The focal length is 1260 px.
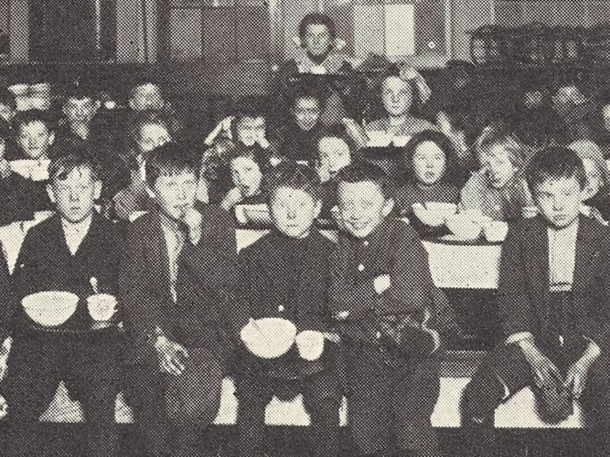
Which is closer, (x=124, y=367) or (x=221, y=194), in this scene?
(x=124, y=367)

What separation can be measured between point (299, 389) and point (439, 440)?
56 centimetres

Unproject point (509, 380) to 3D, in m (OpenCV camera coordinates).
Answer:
(0.61, 0.45, 3.77)

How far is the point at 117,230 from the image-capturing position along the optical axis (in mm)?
3999

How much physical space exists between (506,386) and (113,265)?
127 centimetres

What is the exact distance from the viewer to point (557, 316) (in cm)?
392

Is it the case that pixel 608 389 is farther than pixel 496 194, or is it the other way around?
pixel 496 194

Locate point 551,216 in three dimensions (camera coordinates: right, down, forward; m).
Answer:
(0.76, -0.04, 3.92)

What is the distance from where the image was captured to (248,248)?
396cm

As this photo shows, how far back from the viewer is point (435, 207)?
466 cm

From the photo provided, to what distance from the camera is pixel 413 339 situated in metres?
3.75

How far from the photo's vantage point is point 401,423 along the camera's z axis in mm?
3737

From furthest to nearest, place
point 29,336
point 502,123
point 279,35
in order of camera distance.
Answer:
1. point 279,35
2. point 502,123
3. point 29,336

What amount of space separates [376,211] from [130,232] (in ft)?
2.62

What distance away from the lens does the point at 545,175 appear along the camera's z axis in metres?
3.83

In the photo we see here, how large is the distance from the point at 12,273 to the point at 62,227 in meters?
0.25

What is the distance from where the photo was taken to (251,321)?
3.53 m

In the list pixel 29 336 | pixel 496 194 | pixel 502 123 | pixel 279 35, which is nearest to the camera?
pixel 29 336

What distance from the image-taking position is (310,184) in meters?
3.86

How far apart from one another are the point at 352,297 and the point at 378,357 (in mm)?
300

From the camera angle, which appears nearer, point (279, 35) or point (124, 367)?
point (124, 367)

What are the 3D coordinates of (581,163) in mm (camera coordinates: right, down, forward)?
(849, -201, 3916)

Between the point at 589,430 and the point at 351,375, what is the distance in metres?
0.72
